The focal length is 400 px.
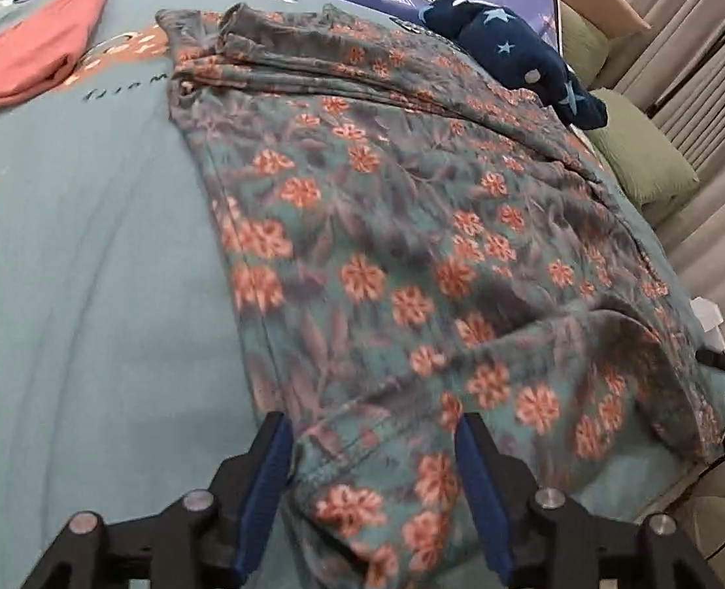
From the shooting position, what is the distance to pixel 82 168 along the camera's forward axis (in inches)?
6.64

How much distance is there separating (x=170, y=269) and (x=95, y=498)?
0.289 ft

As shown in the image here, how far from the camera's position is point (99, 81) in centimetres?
23.2

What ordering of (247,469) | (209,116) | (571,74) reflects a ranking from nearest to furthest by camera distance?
(247,469)
(209,116)
(571,74)

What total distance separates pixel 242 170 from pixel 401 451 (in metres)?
0.13

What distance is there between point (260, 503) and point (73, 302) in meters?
0.11

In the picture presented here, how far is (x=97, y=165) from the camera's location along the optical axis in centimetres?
17.0

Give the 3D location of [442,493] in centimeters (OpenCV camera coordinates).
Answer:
(2.5, 6.3, 11.4)

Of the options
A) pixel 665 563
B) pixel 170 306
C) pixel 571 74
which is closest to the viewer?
pixel 665 563

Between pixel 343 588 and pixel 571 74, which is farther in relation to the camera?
pixel 571 74

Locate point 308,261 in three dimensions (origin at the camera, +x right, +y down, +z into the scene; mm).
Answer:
(-20, -13, 152)

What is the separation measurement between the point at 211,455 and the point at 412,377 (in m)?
0.07

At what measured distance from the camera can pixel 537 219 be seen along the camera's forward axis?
9.31 inches

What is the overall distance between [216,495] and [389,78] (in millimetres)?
303

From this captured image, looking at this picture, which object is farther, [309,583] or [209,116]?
[209,116]

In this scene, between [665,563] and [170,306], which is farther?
[170,306]

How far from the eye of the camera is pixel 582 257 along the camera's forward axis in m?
0.24

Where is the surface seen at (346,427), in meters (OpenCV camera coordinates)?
(-0.005, 0.042, 0.122)

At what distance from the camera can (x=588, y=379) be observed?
0.16 meters

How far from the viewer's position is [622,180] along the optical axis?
105.2 cm

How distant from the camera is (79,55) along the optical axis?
0.26 m

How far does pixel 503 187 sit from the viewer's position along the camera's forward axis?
23.7cm

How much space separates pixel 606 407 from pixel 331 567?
0.15 metres
